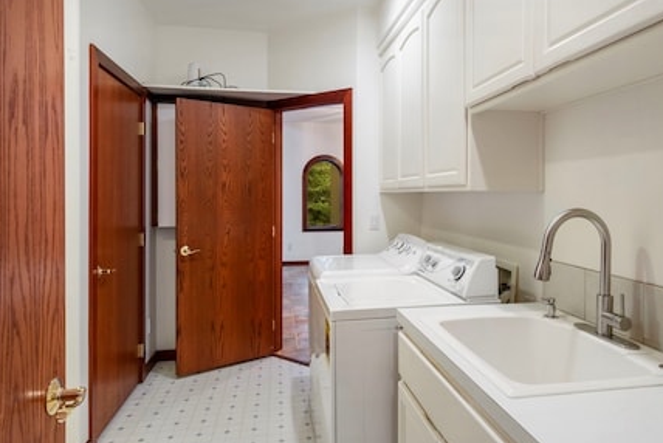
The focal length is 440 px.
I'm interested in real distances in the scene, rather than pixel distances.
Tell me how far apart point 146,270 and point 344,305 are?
80.5 inches

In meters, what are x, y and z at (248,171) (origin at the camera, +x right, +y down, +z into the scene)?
(-0.61, -0.39, 3.33)

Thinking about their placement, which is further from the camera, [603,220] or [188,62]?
[188,62]

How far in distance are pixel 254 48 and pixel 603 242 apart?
3024 millimetres

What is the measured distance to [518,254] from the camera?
5.71ft

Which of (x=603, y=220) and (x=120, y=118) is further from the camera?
(x=120, y=118)

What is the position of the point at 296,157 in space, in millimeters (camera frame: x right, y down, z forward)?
(-524, -1016, 6828)

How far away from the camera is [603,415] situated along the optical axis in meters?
0.75

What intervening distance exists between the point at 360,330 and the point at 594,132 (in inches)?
39.5

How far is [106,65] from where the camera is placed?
236 cm

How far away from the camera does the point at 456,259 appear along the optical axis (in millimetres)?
1813

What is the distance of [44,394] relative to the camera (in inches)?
33.7

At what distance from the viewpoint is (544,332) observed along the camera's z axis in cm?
130

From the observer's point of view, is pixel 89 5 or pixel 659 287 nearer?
pixel 659 287

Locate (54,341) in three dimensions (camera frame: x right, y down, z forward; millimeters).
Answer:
(-532, 229, 907)

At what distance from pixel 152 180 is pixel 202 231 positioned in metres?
0.51

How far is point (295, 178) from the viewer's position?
6.88m

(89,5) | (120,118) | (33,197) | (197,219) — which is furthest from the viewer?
(197,219)

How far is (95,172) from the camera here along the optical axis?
230cm

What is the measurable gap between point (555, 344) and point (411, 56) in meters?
1.53

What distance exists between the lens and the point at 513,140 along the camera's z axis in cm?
156

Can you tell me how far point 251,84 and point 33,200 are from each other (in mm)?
2839

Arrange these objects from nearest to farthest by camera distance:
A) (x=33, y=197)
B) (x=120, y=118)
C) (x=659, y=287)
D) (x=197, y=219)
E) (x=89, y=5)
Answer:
(x=33, y=197) → (x=659, y=287) → (x=89, y=5) → (x=120, y=118) → (x=197, y=219)
